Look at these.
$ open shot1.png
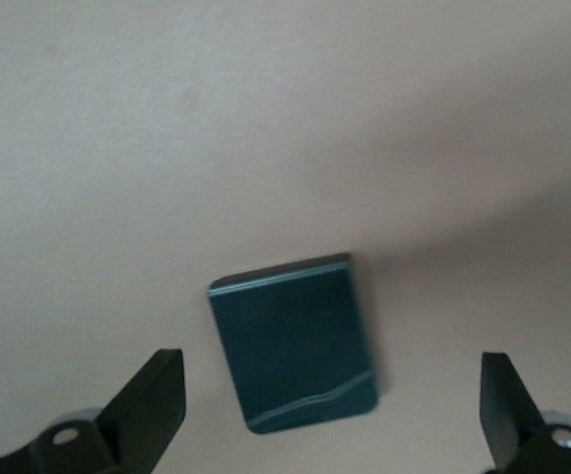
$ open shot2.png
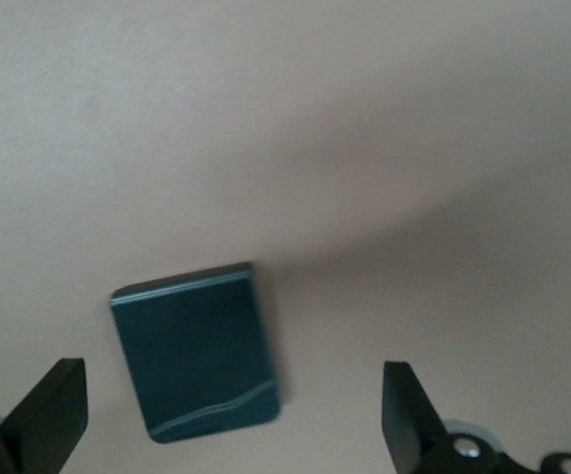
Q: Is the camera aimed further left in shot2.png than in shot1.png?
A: no
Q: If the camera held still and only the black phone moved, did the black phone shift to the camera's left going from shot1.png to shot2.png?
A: yes
